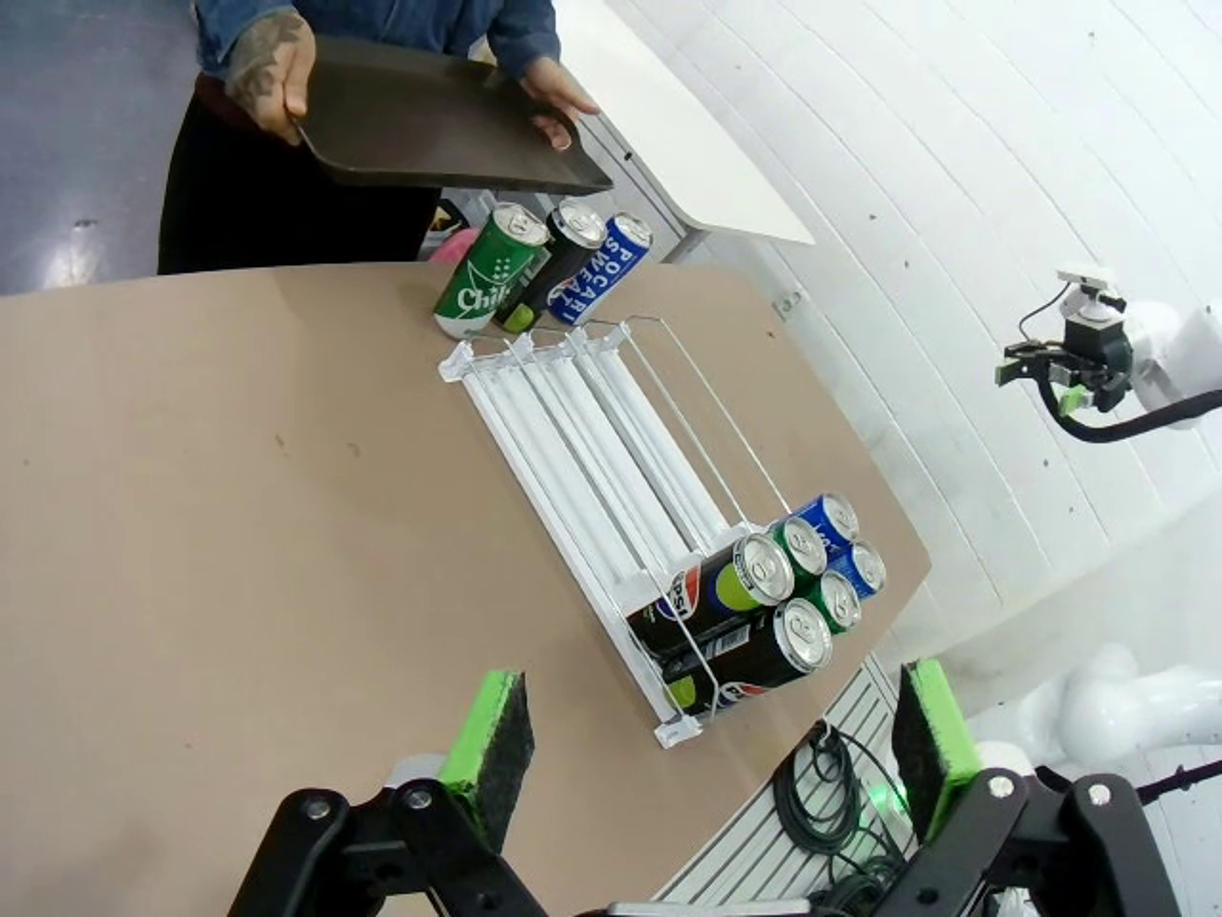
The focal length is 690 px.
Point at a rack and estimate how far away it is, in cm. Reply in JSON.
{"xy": [631, 514], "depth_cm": 63.6}
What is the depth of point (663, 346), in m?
0.83
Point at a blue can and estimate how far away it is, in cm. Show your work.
Position in the image: (829, 511)
Edges: (815, 500), (850, 543)
Span in the image = sqrt((850 - 815)**2 + (543 - 500)**2) = 55 px
Actual span ~ 5.0 cm
Distance from the camera = focal length * actual span / span in the image = 690 * 5.0 / 55 = 62.7 cm
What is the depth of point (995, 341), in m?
1.70
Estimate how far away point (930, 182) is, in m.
1.72
